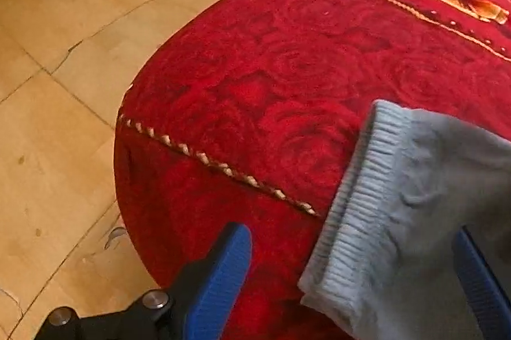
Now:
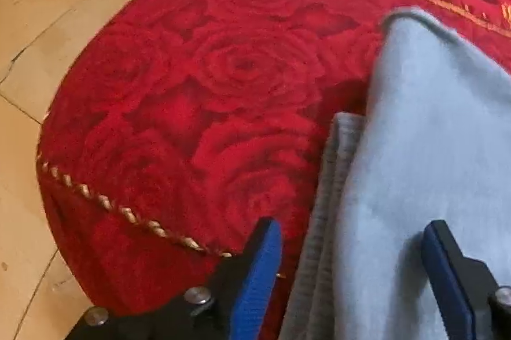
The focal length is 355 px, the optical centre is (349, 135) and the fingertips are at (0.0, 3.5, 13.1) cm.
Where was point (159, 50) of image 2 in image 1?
[236, 47]
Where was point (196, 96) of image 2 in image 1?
[264, 82]
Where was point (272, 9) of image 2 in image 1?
[325, 27]
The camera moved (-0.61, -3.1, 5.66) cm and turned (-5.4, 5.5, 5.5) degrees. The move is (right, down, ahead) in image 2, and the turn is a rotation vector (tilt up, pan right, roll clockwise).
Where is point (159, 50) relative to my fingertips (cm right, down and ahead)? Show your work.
Same point in image 1: (236, 47)
Lens distortion: too large to triangulate
Depth ≈ 18.3 cm
Right of the camera ≈ -11.2 cm
Down from the camera ≈ -5.0 cm
From the fingertips = (right, down, depth) − fingertips = (-11.2, -5.0, 18.3) − (0.0, 3.5, 13.1) = (-11.2, -8.5, 5.2) cm
Between the fingers? no
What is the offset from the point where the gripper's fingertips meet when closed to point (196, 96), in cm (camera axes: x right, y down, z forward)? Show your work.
Same point in image 1: (264, 82)
Lens distortion: large, but it has little effect on this depth
Without the rotation = (264, 82) rotated by (5.4, -5.5, -5.5) degrees = (218, 56)
Disparity in y = 56 − 96 = -40 px
Pixels from centre = 56 − 135 = -79 px
Depth = (focal length × move down − pixels from centre × move ahead) / disparity = (355 × (-3.1) − (-79) × 5.66) / (-40) = (-1100.5 − (-447.14)) / (-40) = -653.36 / (-40) = 16.3 cm
Right of the camera ≈ -7.5 cm
Down from the camera ≈ -1.9 cm
From the fingertips = (right, down, depth) − fingertips = (-7.5, -1.9, 16.3) − (0.0, 3.5, 13.1) = (-7.5, -5.4, 3.2) cm
Between the fingers? no
